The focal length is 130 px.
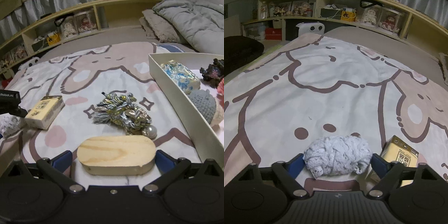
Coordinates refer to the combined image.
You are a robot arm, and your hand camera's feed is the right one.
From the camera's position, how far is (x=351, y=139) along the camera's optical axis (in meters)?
0.144

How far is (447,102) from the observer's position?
1.098 ft

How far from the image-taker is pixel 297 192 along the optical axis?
0.058m

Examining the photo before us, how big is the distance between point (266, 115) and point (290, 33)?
3.866 feet

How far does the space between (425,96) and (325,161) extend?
0.364 m

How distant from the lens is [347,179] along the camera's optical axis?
14.4cm

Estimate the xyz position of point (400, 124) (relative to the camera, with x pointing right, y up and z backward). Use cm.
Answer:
(12.4, -2.2, -22.7)

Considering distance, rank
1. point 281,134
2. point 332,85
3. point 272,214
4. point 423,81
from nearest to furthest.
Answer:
point 272,214 → point 281,134 → point 332,85 → point 423,81

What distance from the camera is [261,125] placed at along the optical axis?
0.545 feet

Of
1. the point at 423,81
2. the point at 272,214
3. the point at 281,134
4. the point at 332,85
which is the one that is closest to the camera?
the point at 272,214

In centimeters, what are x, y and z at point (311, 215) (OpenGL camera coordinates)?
(-1.1, -4.3, -4.1)

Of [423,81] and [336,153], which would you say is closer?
[336,153]

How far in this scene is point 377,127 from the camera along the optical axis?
0.212 m

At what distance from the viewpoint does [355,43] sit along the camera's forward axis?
0.509 meters

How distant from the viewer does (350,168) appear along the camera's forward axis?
0.132 metres

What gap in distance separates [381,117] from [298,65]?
22.1 cm

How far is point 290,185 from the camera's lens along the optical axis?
6.4cm

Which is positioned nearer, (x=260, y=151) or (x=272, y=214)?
(x=272, y=214)

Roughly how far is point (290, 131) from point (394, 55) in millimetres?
585

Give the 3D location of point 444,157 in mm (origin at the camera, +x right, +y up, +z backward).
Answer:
(237, -91, -193)

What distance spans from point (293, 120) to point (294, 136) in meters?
0.028

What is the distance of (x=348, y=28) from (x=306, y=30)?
0.292m

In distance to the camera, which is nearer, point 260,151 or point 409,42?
point 260,151
